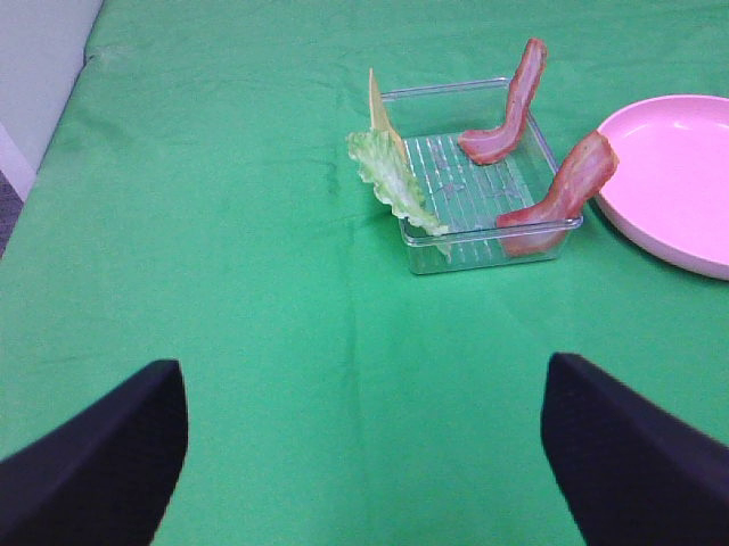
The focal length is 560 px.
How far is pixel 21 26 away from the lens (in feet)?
1.86

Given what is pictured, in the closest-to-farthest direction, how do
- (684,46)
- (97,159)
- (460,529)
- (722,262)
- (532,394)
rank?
(460,529) → (532,394) → (722,262) → (97,159) → (684,46)

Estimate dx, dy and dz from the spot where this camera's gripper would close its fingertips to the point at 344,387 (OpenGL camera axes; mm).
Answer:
(-12, -64, -267)

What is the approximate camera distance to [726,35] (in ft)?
2.15

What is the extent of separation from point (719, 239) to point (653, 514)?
1.459ft

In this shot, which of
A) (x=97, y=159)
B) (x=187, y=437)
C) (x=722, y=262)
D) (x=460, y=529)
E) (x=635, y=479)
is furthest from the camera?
(x=97, y=159)

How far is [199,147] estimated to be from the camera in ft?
1.85

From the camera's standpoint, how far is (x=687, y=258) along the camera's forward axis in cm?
41.8

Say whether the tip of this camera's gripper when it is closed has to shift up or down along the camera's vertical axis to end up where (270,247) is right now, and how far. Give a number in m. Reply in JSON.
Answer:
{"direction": "up", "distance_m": 0.032}

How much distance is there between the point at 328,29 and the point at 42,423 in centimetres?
53.9

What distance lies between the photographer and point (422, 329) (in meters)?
0.41

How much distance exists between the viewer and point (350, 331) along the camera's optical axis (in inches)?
16.41

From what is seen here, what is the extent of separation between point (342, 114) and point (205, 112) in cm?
14.7

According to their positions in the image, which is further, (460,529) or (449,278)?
(449,278)

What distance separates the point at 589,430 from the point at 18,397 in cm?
41.2

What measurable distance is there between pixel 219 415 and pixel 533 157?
0.33 m

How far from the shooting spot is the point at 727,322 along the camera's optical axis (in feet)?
1.34

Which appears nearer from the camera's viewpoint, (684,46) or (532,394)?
(532,394)

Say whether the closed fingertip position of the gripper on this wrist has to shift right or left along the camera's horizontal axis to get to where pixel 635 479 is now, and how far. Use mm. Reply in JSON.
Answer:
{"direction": "right", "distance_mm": 42}

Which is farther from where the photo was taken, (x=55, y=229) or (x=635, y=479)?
(x=55, y=229)

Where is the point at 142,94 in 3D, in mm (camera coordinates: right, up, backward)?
(-244, 171, -630)

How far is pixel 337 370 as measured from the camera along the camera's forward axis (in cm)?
39.7

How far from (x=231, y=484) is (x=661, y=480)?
1.042 feet

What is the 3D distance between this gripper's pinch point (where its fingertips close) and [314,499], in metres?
0.25

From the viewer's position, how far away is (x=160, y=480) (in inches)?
4.19

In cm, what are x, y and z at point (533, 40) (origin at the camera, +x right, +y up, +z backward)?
(14.7, 17.9, -48.7)

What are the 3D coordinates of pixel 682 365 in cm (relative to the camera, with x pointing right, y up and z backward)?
(21.9, -8.0, -38.7)
